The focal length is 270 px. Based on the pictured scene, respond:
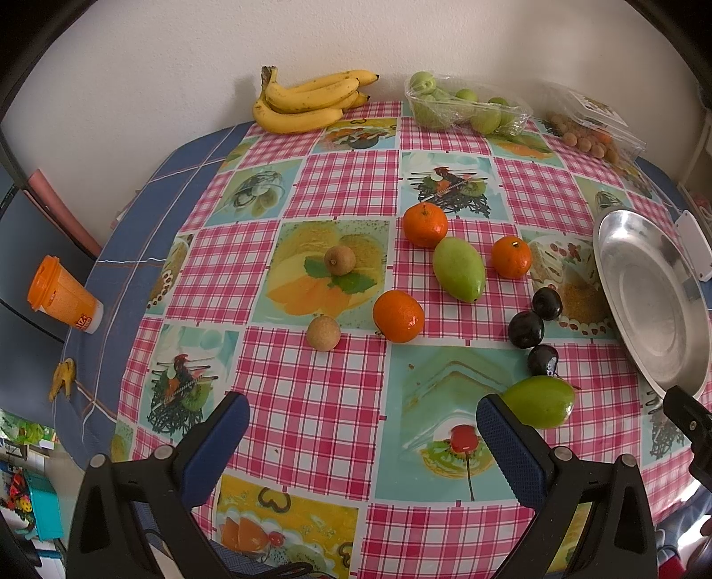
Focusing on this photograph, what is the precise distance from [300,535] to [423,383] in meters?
0.145

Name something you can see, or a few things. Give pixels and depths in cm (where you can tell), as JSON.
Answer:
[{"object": "longans", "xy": [324, 333], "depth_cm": 19.0}, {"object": "plums", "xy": [526, 328], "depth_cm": 16.8}, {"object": "oranges", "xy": [398, 316], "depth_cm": 17.7}, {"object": "mangoes", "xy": [458, 268], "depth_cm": 18.4}, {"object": "orange plastic cup", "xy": [62, 296]}]

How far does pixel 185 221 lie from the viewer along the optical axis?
1.027ft

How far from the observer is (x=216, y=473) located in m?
0.071

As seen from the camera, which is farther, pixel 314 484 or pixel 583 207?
pixel 583 207

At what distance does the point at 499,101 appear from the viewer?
0.297 metres

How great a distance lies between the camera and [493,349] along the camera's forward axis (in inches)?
7.30

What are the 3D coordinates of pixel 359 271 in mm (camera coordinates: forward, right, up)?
(231, -1, 35)

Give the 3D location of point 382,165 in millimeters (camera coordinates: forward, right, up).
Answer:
(290, 27, 175)

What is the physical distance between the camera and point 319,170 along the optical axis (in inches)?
11.97

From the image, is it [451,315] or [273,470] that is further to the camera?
[451,315]

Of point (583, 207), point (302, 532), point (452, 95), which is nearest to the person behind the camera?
point (302, 532)

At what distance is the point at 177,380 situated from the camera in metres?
0.210

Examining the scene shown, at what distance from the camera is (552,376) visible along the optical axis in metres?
0.156

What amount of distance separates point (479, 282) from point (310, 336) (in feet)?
0.417

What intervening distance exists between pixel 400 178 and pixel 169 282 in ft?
0.970

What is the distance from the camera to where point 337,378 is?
19.4 centimetres

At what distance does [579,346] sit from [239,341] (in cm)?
28.9
